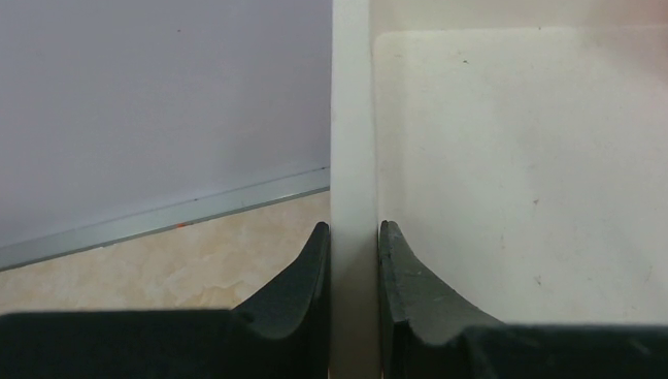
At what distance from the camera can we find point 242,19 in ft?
0.945

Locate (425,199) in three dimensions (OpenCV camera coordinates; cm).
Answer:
(3.5, 0.4, 16.9)

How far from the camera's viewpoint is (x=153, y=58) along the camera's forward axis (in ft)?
0.984

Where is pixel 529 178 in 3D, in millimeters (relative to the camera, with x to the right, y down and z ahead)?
(76, -4, 168)

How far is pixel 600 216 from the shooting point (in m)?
0.161

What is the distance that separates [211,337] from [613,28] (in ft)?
0.725

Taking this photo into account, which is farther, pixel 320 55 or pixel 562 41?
pixel 320 55

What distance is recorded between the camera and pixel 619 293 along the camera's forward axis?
0.499 feet

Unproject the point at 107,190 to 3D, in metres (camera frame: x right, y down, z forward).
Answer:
(-0.205, 0.001, 0.414)

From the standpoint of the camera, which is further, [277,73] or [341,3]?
[277,73]

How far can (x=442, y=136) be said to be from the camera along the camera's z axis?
177 millimetres

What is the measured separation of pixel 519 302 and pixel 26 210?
43.0 centimetres

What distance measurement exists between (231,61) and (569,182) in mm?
239

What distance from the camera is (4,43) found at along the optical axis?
0.267m

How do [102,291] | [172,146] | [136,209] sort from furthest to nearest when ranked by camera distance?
[136,209]
[102,291]
[172,146]

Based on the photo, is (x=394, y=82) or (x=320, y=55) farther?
(x=320, y=55)

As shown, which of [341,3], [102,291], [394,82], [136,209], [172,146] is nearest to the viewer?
[341,3]

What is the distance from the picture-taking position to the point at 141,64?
0.303 m

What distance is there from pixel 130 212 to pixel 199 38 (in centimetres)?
22.2

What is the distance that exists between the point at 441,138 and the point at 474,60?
0.042m

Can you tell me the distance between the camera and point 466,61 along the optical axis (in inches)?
7.43

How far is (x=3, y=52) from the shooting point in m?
0.271

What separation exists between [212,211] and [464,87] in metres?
0.315
